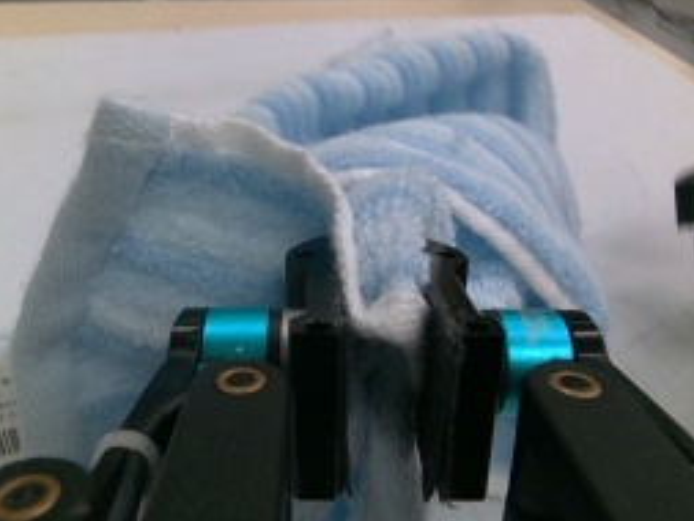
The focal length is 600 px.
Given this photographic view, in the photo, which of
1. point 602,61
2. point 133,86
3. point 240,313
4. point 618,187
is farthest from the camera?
point 602,61

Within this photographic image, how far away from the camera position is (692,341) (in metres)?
0.259

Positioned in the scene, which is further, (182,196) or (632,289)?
(632,289)

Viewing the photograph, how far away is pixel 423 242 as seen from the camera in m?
0.103

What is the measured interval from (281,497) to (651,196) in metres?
0.342

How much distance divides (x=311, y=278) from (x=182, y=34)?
0.273m

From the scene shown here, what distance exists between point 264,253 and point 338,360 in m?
0.036

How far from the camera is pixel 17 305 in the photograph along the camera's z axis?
0.174 meters

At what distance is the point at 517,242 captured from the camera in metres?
0.129

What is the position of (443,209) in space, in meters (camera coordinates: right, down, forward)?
(0.018, -0.010, 0.114)

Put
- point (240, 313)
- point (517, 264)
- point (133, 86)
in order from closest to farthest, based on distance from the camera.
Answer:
1. point (240, 313)
2. point (517, 264)
3. point (133, 86)

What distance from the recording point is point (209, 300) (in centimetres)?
10.8

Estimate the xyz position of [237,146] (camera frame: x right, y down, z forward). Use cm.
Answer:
(-1.9, -1.9, 10.0)

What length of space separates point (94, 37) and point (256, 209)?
0.243m

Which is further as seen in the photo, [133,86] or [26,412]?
[133,86]

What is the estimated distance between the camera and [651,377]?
0.235 metres

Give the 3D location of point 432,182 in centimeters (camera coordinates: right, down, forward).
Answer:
(1.6, -1.5, 11.7)

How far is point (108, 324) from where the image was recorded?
107mm

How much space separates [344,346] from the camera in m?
0.081

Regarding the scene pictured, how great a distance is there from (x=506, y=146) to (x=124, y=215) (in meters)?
0.090

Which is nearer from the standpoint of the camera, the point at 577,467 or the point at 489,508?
the point at 577,467

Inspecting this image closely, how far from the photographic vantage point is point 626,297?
0.875 feet

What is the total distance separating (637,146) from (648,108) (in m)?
0.070
